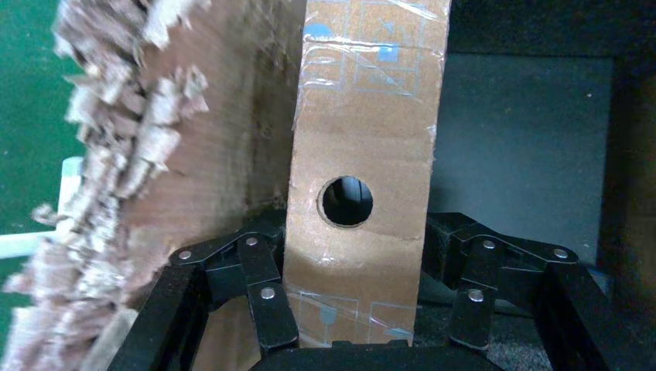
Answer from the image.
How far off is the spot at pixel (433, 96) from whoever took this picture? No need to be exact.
approx. 11cm
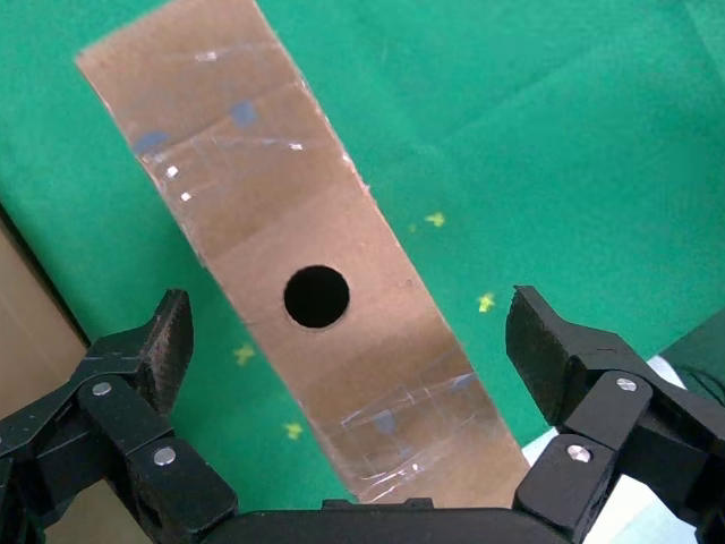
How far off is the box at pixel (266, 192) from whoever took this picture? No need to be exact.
approx. 14cm
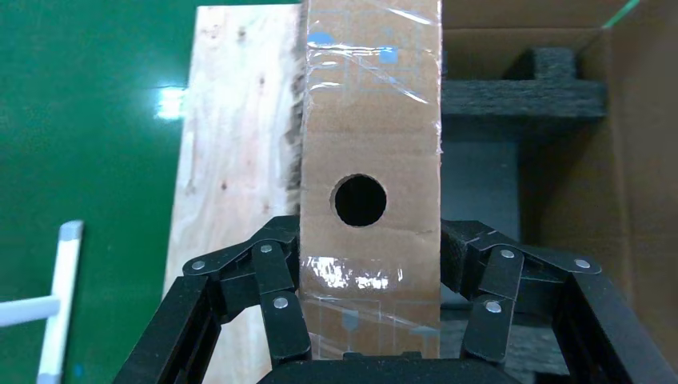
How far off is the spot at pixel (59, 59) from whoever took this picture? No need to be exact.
approx. 46cm
